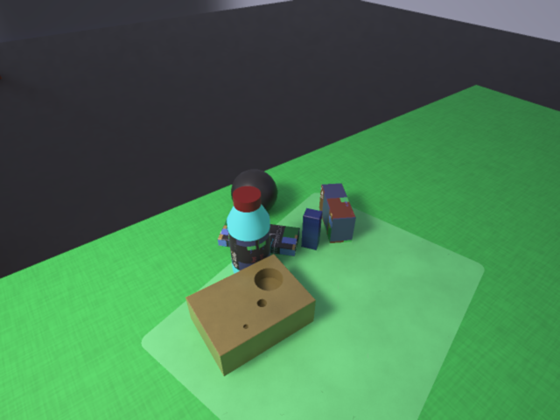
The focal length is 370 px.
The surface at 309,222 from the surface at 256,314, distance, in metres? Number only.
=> 0.14
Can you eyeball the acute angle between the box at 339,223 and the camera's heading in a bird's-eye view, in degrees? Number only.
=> 6
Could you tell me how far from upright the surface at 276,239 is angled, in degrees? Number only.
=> 90
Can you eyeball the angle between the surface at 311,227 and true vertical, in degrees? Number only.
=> 0
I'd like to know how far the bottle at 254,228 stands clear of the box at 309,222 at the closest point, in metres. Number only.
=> 0.05
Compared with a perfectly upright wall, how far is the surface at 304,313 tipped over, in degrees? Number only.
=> 0
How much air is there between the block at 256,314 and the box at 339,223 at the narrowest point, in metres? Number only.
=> 0.09
